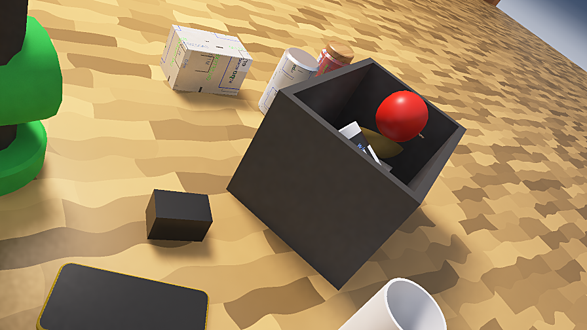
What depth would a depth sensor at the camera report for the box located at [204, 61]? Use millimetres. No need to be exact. Roughly 671 mm
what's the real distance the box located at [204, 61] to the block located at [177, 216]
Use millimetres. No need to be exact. Roughly 313 mm
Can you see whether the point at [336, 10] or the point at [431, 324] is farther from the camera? The point at [336, 10]
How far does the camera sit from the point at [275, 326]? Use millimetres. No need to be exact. Roughly 452 mm
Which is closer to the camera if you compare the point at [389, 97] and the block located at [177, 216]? The block located at [177, 216]
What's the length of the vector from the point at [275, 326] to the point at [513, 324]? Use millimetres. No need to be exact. Roughly 416 mm
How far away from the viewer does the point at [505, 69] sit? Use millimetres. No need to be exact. Roughly 2210 mm
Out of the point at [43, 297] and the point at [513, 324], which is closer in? The point at [43, 297]
